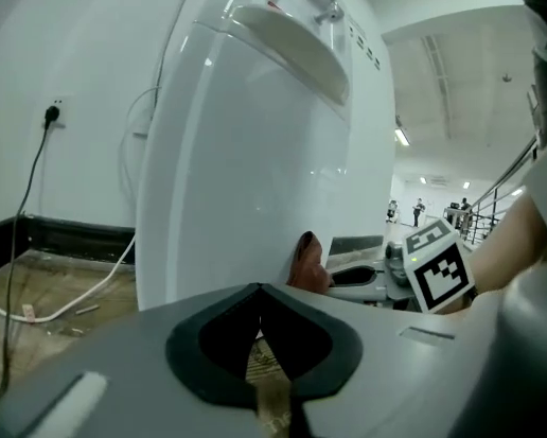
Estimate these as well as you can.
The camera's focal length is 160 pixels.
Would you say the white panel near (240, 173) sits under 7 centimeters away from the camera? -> No
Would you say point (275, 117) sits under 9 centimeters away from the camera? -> No
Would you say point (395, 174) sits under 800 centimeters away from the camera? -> Yes
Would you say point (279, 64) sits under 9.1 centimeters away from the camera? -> No
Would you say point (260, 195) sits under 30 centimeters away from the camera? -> Yes
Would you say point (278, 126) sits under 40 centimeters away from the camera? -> Yes
